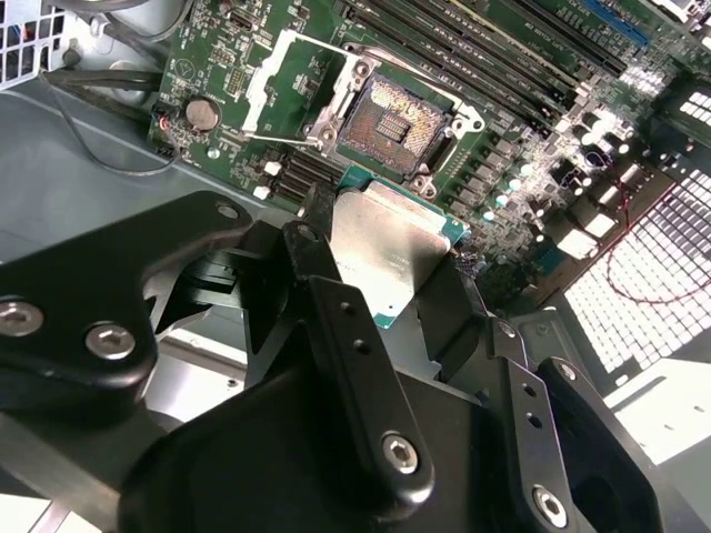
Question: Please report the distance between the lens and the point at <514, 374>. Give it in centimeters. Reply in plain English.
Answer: From where the picture was taken, the point at <514, 374> is about 9.9 cm away.

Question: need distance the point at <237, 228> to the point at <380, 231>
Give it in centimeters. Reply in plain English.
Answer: The actual distance between the point at <237, 228> and the point at <380, 231> is close to 5.7 cm.

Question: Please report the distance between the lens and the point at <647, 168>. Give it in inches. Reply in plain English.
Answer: The camera sees the point at <647, 168> at a depth of 11.4 in.

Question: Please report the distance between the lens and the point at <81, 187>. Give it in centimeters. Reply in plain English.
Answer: The point at <81, 187> is at a depth of 24.3 cm.

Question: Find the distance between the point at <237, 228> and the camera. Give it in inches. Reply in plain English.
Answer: Measured from the camera, the point at <237, 228> is 4.0 in away.

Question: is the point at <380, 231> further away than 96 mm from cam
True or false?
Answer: True

